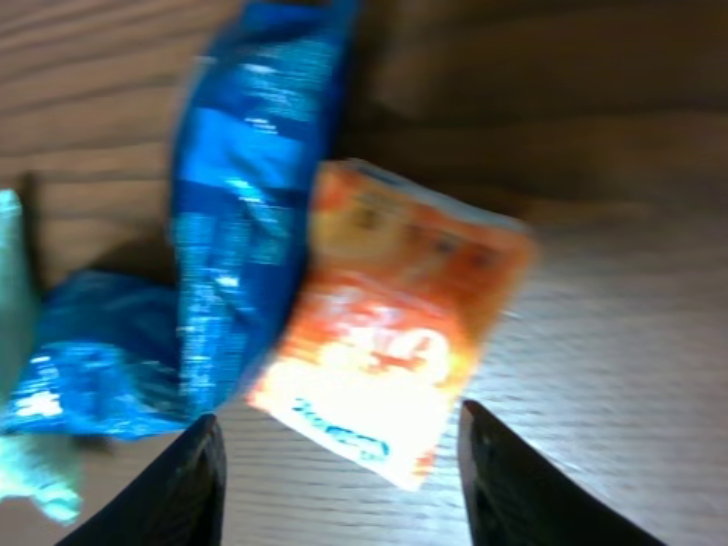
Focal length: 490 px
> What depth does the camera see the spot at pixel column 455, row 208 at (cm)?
about 11 cm
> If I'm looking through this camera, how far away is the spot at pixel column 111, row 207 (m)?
about 0.17 m
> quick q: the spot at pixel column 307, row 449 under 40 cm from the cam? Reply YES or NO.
YES
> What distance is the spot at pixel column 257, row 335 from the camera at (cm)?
about 12 cm
